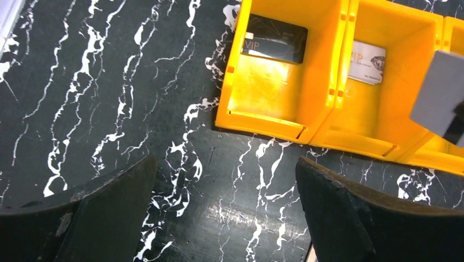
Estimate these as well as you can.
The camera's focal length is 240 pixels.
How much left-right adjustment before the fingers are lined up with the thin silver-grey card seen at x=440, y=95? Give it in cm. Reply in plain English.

Taken left-right from the claw, the thin silver-grey card seen at x=440, y=95 is located 19.5 centimetres right.

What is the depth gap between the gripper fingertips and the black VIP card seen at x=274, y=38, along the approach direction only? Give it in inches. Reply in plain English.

The forward distance from the fingertips along the approach axis to the black VIP card seen at x=274, y=38 is 9.2 inches.

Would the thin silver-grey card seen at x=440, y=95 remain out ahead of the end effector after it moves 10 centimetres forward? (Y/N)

N.

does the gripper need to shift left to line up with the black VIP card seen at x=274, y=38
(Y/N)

N.

